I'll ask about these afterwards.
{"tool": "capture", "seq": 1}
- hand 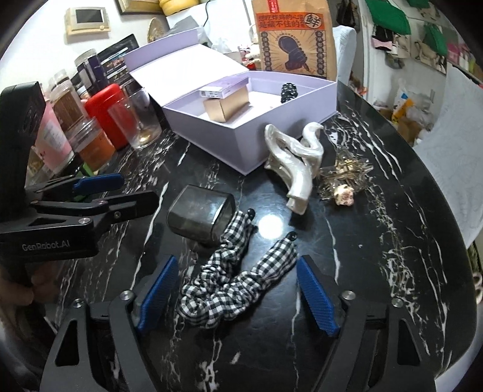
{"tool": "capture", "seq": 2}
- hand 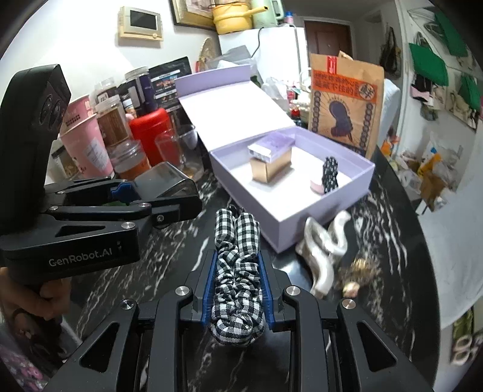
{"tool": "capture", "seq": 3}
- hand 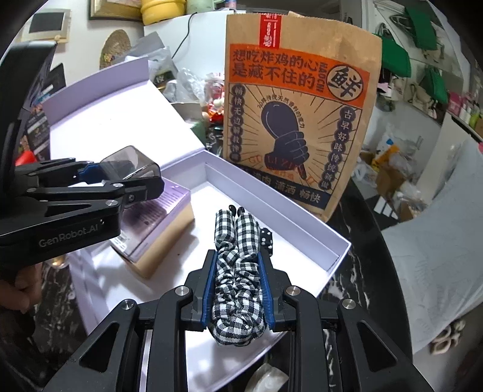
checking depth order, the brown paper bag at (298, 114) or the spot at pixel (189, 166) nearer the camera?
the brown paper bag at (298, 114)
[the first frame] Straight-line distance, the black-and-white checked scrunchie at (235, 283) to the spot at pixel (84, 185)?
about 17.4 cm
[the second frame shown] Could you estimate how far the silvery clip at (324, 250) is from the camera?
about 18.9 cm
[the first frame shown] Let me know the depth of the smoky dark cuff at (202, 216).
about 13.7 cm
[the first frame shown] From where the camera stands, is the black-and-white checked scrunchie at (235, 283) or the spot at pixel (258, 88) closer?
the black-and-white checked scrunchie at (235, 283)
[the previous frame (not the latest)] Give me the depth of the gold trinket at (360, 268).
about 16.3 cm
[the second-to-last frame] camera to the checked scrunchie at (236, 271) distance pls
about 10.2 cm
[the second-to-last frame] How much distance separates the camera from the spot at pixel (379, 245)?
about 20.8 cm
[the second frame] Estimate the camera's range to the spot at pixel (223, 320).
about 7.5 cm
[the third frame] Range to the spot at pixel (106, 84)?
about 22.1 cm
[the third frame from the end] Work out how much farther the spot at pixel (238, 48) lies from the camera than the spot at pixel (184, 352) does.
about 32.7 cm
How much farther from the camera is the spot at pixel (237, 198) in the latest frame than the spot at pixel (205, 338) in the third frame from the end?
13.7 cm
